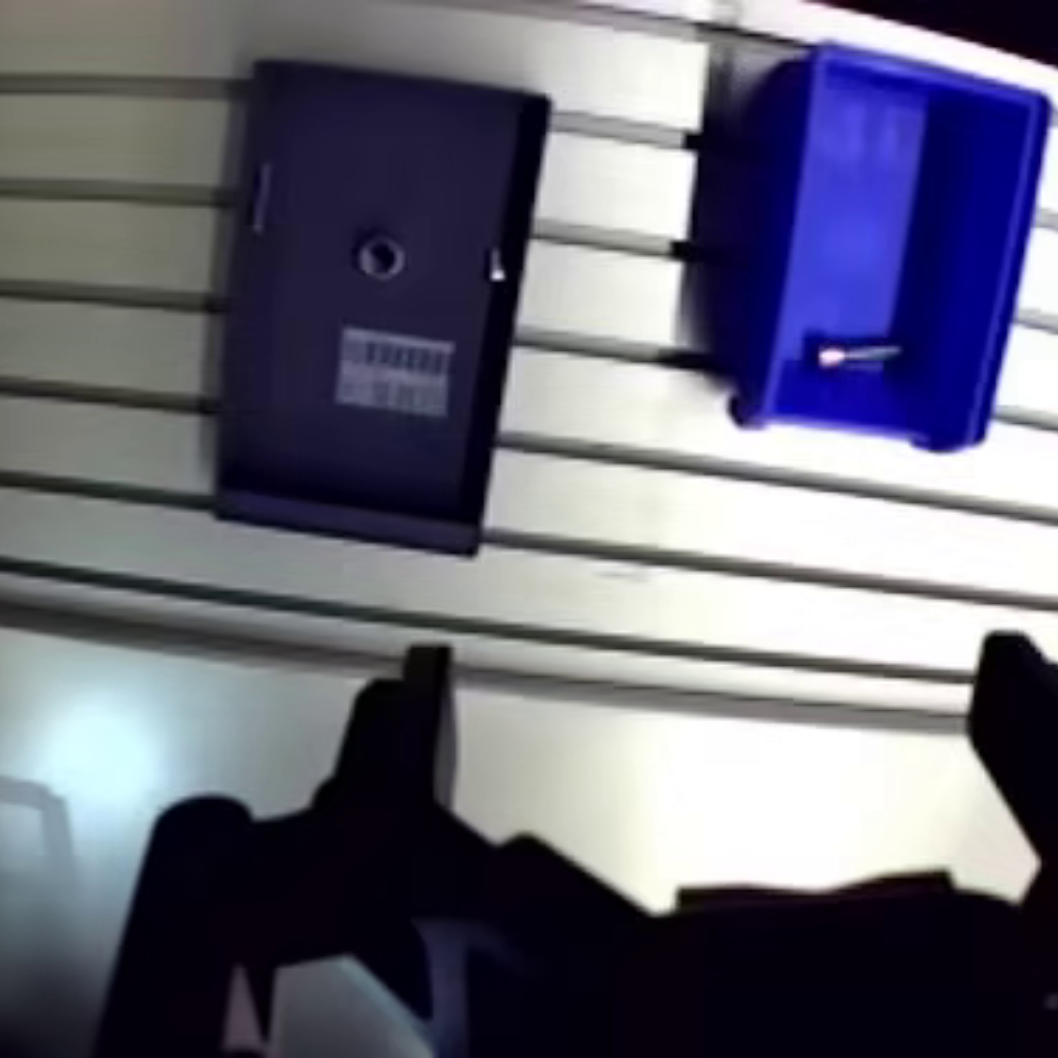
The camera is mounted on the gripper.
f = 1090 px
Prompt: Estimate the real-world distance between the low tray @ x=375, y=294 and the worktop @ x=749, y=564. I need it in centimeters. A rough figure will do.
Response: 23

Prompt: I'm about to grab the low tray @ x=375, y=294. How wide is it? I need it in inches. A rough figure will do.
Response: 5

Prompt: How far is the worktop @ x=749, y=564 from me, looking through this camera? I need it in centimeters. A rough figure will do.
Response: 54

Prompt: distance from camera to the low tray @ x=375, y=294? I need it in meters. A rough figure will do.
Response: 0.47

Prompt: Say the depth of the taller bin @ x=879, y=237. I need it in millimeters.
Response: 463

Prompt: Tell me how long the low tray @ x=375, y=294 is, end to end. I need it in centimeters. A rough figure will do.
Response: 21

